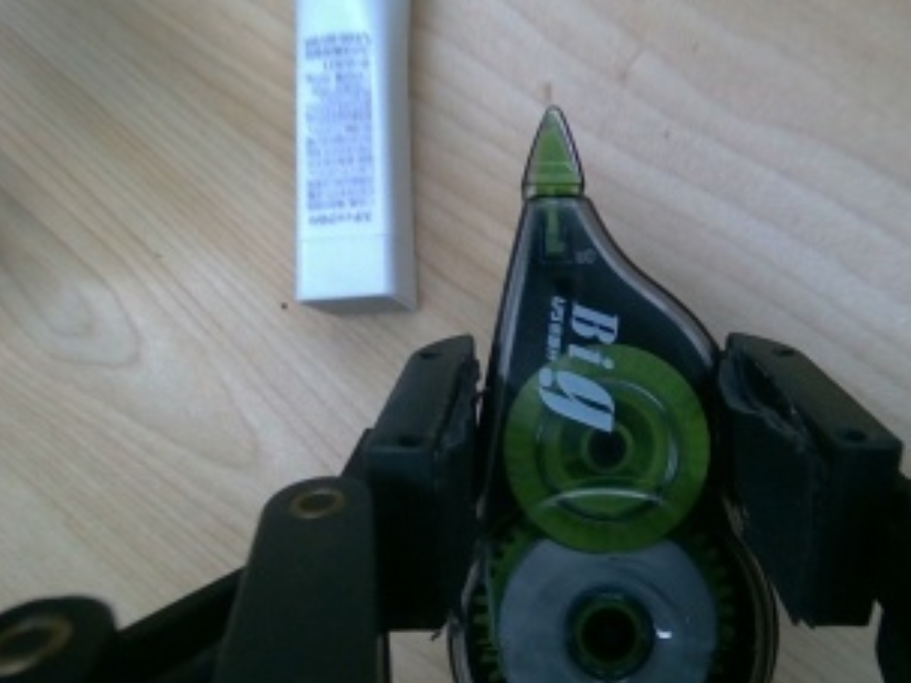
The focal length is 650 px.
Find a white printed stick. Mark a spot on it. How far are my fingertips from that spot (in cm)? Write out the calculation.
Where the fingertips would meet: at (595, 376), depth ≈ 11.2 cm
White printed stick: at (352, 145), depth ≈ 12.6 cm
Forward = object depth − fingertip depth = 12.6 − 11.2 = 1.4 cm
Right of the fingertips ≈ -4.6 cm
Down from the fingertips ≈ -4.4 cm
Distance = √(forward² + right² + down²) = √(1.4² + (-4.6)² + (-4.4)²) = 6.5 cm
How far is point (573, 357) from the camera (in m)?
0.089
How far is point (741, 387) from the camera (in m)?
0.089
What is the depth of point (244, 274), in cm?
14.6
